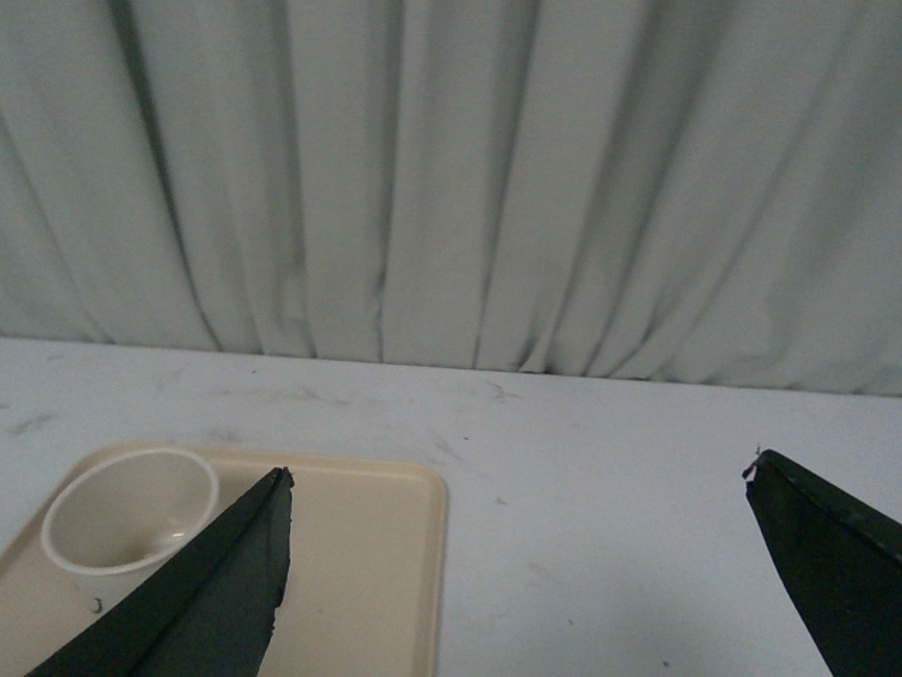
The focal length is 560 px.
(1) For the gripper to reach the plate at <382, 552>, is the correct image-space direction down or up?
Solution: down
(2) In the picture, do the jaws of the gripper sit to the left or to the right of the plate at <382, 552>?
Solution: right
(3) in this photo, which way does the mug at <128, 515> have to slide to end up at the plate at <382, 552>: right or left?
Solution: right
(4) Gripper should back off from the mug at <128, 515>. Down or up in the image?
Solution: up
